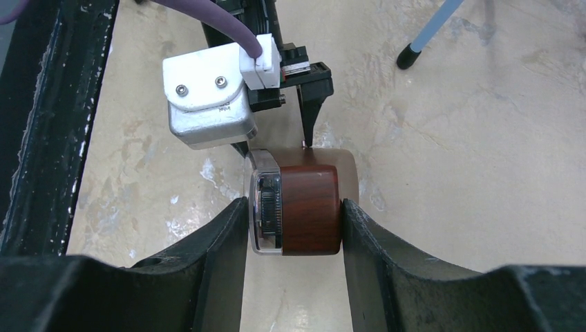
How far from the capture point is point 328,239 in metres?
0.13

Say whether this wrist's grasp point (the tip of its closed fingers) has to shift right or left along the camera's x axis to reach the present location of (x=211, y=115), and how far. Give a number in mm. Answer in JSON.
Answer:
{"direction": "left", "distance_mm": 41}

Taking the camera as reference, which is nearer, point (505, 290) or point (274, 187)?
point (505, 290)

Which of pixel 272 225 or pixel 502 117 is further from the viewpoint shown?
pixel 502 117

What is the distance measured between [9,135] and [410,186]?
17.63 inches

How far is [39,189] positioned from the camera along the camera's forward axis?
12.77 inches

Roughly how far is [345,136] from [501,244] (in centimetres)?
20.2

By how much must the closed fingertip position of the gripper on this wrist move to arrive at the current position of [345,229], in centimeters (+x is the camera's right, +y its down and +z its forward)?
(2.2, -0.1, -2.0)

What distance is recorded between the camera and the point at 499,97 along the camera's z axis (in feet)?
1.14

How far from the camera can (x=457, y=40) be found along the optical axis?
35.9 centimetres

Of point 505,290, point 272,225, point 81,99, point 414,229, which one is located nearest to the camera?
point 505,290

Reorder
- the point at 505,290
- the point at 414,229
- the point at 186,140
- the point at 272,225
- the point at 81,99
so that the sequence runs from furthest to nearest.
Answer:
the point at 81,99 > the point at 414,229 > the point at 186,140 > the point at 272,225 > the point at 505,290

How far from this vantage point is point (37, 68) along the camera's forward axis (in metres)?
0.34

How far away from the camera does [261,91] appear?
15.5cm

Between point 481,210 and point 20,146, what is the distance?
1.679 feet

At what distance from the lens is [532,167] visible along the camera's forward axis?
1.086ft

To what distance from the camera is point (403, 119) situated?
1.121ft

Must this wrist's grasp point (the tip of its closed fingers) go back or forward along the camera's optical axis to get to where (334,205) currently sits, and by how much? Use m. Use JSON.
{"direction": "back", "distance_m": 0.022}

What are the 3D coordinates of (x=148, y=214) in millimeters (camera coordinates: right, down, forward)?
(-163, 48, 323)

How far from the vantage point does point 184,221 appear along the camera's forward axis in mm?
322

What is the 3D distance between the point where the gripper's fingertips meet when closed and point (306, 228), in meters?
0.02

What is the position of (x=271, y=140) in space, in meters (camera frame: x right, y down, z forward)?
(-0.030, -0.034, 0.338)

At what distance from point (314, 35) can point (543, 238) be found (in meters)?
0.34

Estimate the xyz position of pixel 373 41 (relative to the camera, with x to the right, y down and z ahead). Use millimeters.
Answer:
(90, -154, 359)

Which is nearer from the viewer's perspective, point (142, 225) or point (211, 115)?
point (211, 115)

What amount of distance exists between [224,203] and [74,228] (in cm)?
16.4

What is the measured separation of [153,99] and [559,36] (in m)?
0.49
